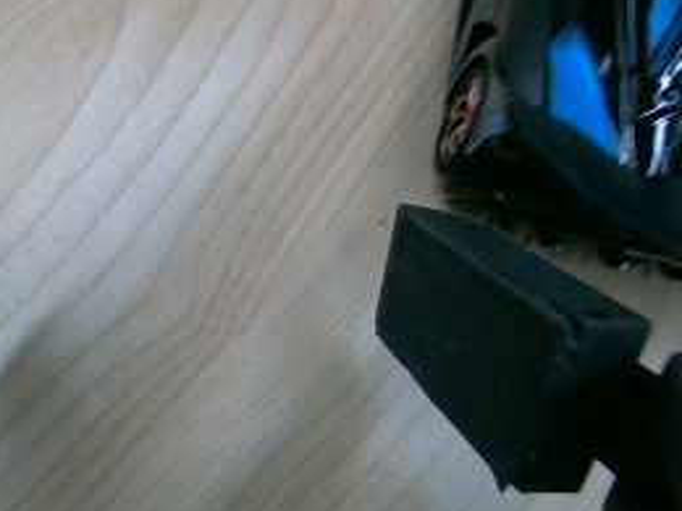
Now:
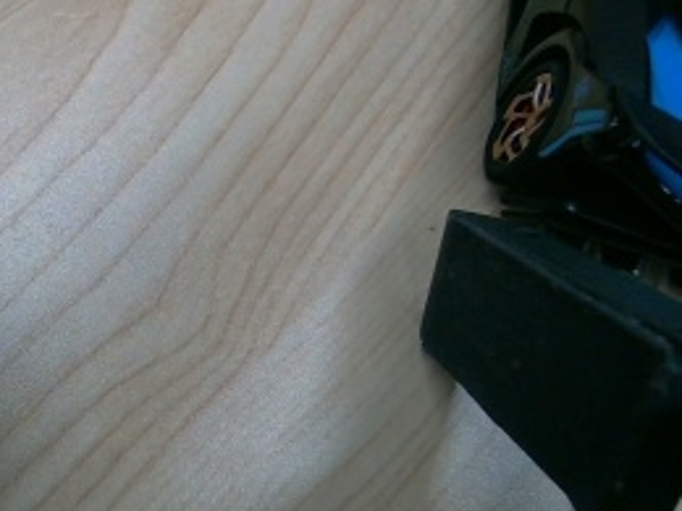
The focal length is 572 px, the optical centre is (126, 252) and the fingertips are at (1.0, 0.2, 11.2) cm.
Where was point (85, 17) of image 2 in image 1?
[79, 51]
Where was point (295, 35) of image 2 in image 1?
[264, 53]
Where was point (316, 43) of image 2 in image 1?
[283, 59]
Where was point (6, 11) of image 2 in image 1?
[12, 51]
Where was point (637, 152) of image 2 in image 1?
[533, 149]
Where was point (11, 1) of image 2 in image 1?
[16, 41]
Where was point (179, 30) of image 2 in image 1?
[162, 56]
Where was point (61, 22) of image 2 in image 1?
[59, 57]
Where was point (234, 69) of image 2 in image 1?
[211, 88]
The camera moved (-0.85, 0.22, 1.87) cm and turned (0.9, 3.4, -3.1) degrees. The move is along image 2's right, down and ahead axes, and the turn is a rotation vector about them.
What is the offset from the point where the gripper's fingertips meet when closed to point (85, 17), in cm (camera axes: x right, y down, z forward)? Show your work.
Match in image 1: (79, 51)
Lens distortion: small
With the camera's turn undone = (79, 51) rotated by (-0.9, -3.4, 3.1) degrees = (56, 57)
Shift in y = 57 - 17 = 40 px
Pixels from centre = 57 - 252 = -195 px
Depth = (focal length × move down - pixels from centre × move ahead) / shift = (572 × 0.22 - (-195) × 1.87) / 40 = (125.84 - (-364.65)) / 40 = 490.49 / 40 = 12.3 cm
Right of the camera = (x - centre x) × depth / focal length = (85 - 126) × 12.3 / 572 = -0.9 cm
Down from the camera = (y - centre y) × depth / focal length = (17 - 252) × 12.3 / 572 = -5.1 cm
Offset = (right, down, depth) - fingertips = (-0.9, -5.1, 12.3) - (1.0, 0.2, 11.2) = (-1.9, -5.3, 1.1) cm
If I closed now, would that point be between the fingertips? no
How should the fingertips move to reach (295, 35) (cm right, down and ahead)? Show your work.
Match in image 1: (264, 53)
Lens distortion: small
With the camera's turn undone = (264, 53) rotated by (-0.9, -3.4, 3.1) degrees = (238, 72)
Shift in x = 238 - 295 = -57 px
Pixels from centre = 238 - 126 = 112 px
Depth = (focal length × move right - pixels from centre × move ahead) / shift = (572 × (-0.85) - 112 × 1.87) / (-57) = (-486.2 - 209.44) / (-57) = -695.64 / (-57) = 12.2 cm
Right of the camera = (x - centre x) × depth / focal length = (295 - 126) × 12.2 / 572 = 3.6 cm
Down from the camera = (y - centre y) × depth / focal length = (35 - 252) × 12.2 / 572 = -4.6 cm
Offset = (right, down, depth) - fingertips = (3.6, -4.6, 12.2) - (1.0, 0.2, 11.2) = (2.6, -4.8, 1.0) cm
If I closed now, would that point be between the fingertips? no
